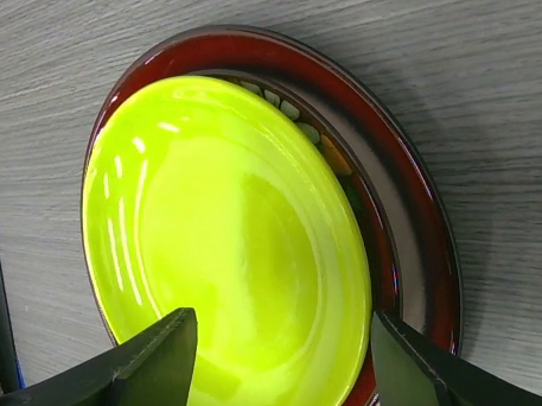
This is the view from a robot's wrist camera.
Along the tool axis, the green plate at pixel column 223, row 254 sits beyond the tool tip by 40 millimeters.
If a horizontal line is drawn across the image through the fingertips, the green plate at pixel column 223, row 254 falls above it.
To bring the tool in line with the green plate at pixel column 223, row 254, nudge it left.
